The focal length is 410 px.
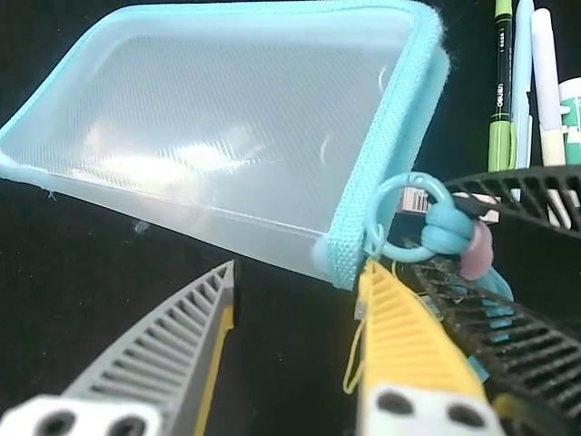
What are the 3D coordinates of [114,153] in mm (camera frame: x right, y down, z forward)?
(-96, -34, 239)

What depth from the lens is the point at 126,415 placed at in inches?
2.79

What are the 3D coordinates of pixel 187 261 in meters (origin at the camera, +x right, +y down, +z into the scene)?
(-0.059, 0.031, 0.262)

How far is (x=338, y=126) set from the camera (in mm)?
204

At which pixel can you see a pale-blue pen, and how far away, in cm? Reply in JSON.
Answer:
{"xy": [525, 73], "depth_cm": 27.3}

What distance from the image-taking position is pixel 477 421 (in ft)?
0.240

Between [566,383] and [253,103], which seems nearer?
[566,383]

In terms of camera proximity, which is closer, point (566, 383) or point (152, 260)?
point (566, 383)

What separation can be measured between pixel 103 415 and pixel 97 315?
20.8cm

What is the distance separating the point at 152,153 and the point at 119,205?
0.117 feet

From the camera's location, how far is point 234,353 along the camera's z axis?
25.4cm

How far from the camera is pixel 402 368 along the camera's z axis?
8.7 centimetres

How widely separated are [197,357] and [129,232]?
19.1 cm

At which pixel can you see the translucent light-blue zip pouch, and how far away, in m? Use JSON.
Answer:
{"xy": [237, 128], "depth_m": 0.227}

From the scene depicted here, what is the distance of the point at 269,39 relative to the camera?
0.242m

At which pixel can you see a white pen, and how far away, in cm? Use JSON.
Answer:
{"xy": [546, 82], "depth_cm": 27.0}

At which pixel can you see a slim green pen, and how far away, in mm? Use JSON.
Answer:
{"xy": [500, 90], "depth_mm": 278}

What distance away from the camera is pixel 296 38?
0.771 feet

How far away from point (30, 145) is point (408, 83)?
225 mm

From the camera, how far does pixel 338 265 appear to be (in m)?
0.140
